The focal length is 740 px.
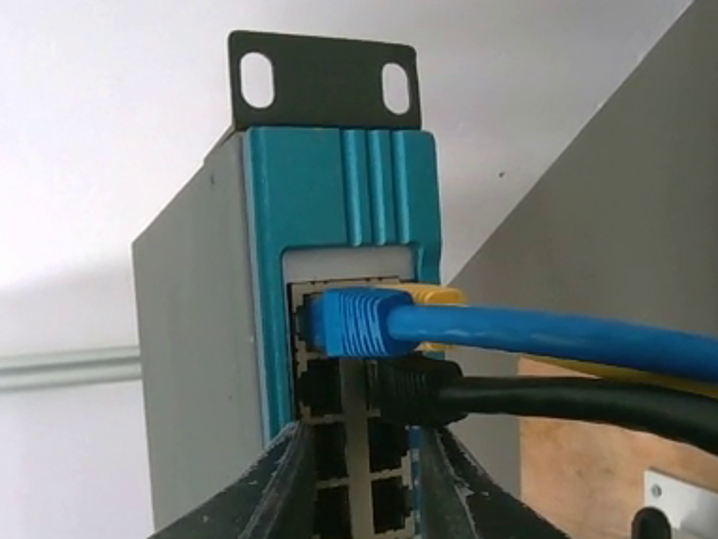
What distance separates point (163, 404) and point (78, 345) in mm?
484

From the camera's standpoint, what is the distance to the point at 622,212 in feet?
1.673

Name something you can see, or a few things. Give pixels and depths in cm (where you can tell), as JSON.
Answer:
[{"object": "yellow plug", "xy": [436, 294]}, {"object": "blue plug", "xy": [349, 323], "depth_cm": 13.5}, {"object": "black plug", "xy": [413, 391], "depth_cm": 13.4}]

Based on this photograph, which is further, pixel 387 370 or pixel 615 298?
pixel 615 298

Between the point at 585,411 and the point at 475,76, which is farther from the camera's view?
the point at 475,76

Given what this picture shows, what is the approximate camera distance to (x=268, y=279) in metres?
0.152

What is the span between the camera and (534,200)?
62.1 centimetres

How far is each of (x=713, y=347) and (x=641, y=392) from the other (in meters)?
0.011

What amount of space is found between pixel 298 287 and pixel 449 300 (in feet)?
0.124

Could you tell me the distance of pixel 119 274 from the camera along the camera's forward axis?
2.068 ft

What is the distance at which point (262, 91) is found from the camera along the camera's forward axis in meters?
0.161

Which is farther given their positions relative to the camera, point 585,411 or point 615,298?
point 615,298

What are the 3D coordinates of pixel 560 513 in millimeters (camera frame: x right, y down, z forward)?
(160, 194, 567)

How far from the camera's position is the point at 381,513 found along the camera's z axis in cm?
16.1

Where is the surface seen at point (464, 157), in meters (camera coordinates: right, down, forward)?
(0.080, -0.083, 0.563)

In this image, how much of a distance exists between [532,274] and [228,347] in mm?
484

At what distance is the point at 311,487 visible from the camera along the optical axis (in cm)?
12.9

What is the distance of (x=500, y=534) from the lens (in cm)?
8.6
